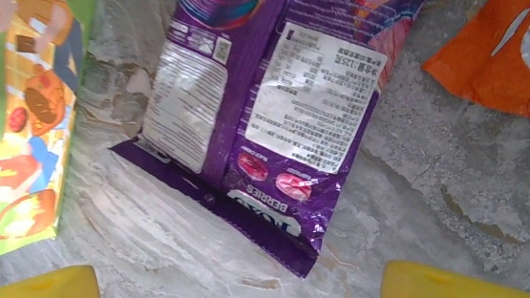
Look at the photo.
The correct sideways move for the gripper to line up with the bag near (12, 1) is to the left.
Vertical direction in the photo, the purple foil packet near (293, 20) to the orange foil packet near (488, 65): down.
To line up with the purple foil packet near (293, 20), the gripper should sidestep right.
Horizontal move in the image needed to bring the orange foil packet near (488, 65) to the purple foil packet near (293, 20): left.
